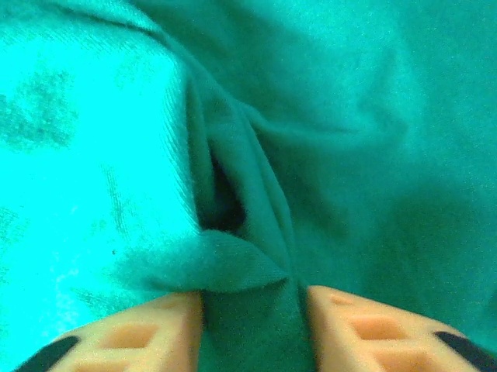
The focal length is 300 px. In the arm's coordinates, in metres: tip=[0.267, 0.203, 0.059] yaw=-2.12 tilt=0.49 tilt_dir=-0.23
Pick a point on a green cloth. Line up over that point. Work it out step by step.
Green cloth: pixel (249, 151)
Spot straight below the gripper: (254, 301)
Error right in the picture: about -0.001 m
Error up in the picture: about 0.046 m
Picture right, in the arm's axes = (cos(yaw), sin(yaw)) = (cos(-2.12), sin(-2.12)) = (-0.522, -0.853)
Picture up, in the arm's axes = (-sin(yaw), cos(yaw)) = (0.853, -0.522)
Move = error right * picture right + error up * picture up = -0.001 * (-0.522, -0.853) + 0.046 * (0.853, -0.522) = (0.040, -0.023) m
Goal = tip + move = (0.267, 0.203) + (0.040, -0.023) = (0.307, 0.180) m
Distance to move = sqrt(0.040^2 + (-0.023)^2) = 0.046 m
Lined up already (within 0.02 m)? 0.046 >= 0.02, so no
